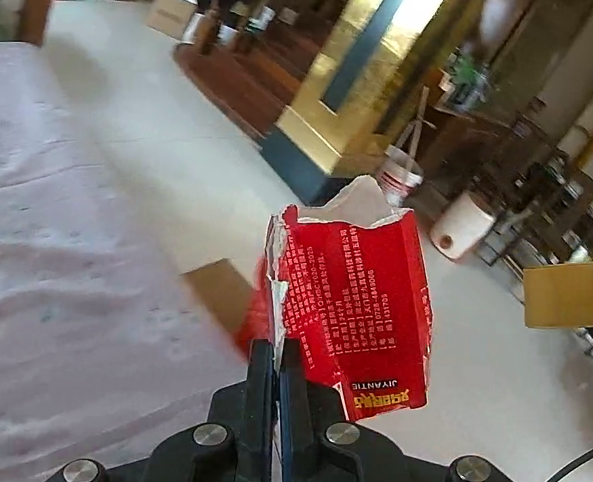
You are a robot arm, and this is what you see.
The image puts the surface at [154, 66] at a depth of 2.6 m.
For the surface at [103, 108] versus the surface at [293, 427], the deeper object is the surface at [103, 108].
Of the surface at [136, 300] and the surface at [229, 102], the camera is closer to the surface at [136, 300].
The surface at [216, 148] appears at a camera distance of 2.2 m.
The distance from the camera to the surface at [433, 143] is 2.5 m.
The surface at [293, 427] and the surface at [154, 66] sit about 3.0 m from each other.
